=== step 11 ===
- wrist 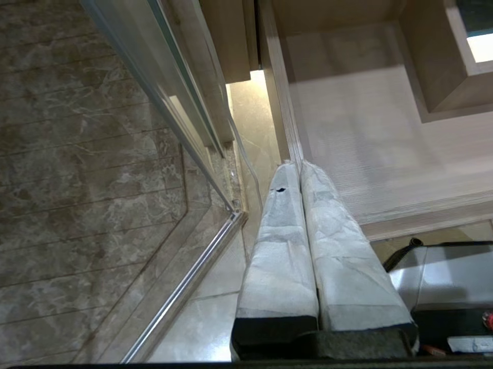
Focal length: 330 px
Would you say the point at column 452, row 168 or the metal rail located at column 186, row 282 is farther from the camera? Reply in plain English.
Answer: The metal rail located at column 186, row 282, it's more distant.
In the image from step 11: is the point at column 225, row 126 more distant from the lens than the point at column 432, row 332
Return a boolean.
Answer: true
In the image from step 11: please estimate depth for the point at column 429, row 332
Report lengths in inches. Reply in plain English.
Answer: Roughly 19.5 inches from the viewpoint.
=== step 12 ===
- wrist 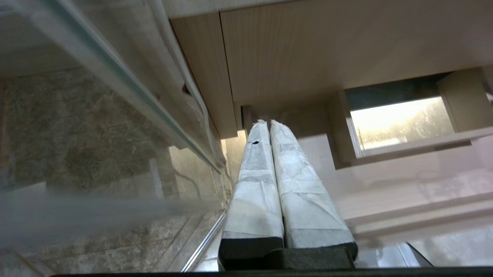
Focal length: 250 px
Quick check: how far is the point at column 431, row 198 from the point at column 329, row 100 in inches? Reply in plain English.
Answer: Around 16.7 inches.
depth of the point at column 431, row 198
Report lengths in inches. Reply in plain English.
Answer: I'd estimate 29.4 inches.
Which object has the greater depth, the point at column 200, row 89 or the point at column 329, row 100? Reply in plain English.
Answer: The point at column 329, row 100 is further.
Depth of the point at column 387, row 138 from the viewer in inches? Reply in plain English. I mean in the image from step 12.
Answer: About 31.8 inches from the camera.
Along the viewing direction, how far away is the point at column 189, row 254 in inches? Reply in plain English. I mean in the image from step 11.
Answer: About 30.2 inches.
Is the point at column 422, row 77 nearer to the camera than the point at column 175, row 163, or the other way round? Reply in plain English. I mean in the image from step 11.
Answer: The point at column 422, row 77 is closest.
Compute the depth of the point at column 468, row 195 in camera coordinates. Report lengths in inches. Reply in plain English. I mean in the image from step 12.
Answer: Around 29.4 inches.
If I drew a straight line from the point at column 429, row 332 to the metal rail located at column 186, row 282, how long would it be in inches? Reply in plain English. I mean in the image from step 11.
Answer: I get 19.0 inches.
